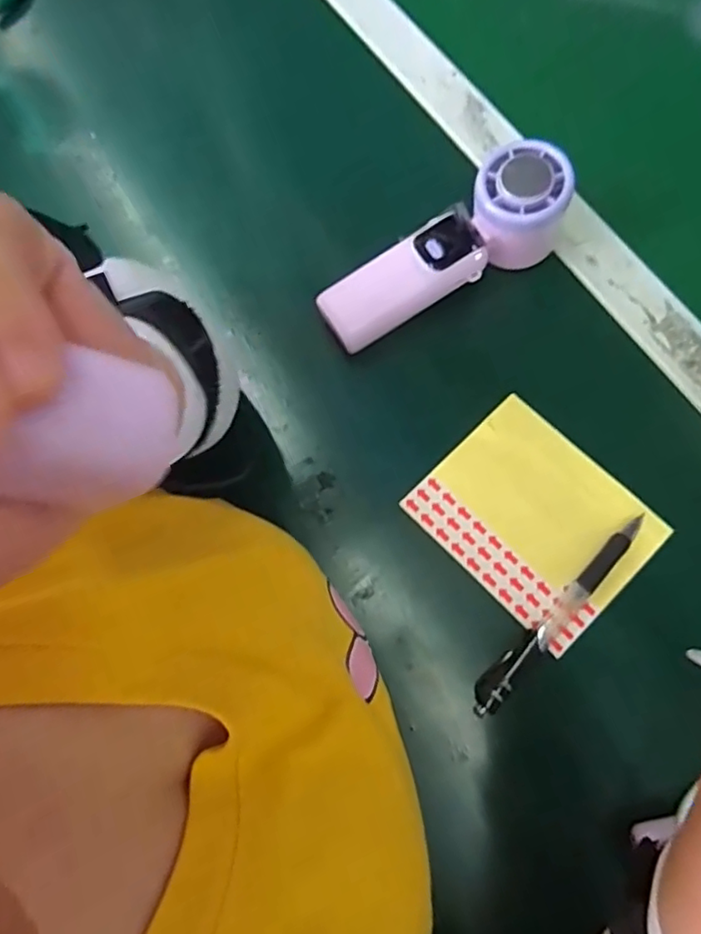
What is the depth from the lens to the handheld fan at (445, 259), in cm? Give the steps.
Opposite edges: (343, 348), (570, 160)
Actual size parallel to the image plane ≈ 18.1 cm
Apparent size = sqrt((570 - 343)^2 + (348 - 160)^2) = 295 px
Focal length ≈ 600 px
Depth = focal length * actual size / apparent size = 600 * 18.1 / 295 = 36.8 cm
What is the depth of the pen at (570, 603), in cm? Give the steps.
Opposite edges: (640, 514), (475, 714)
Actual size parallel to the image plane ≈ 14.1 cm
Apparent size = sqrt((640 - 475)^2 + (714 - 514)^2) = 259 px
Depth = focal length * actual size / apparent size = 600 * 14.1 / 259 = 32.7 cm
